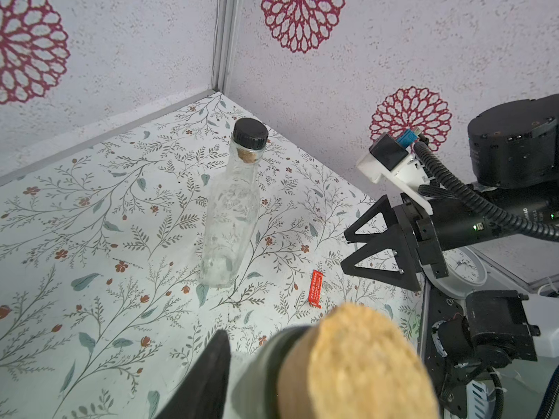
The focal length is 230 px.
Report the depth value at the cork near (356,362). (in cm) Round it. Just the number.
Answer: 5
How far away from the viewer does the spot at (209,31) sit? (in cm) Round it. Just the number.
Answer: 60
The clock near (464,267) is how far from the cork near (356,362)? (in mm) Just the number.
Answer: 608
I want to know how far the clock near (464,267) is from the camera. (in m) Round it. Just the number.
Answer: 0.51
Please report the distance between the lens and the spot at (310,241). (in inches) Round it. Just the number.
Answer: 19
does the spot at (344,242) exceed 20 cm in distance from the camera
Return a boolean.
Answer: True
